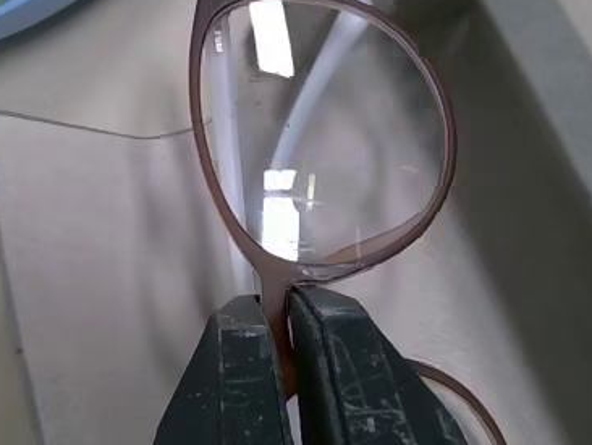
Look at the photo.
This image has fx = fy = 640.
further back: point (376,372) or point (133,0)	point (133,0)
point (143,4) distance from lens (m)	0.16
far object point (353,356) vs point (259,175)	point (259,175)
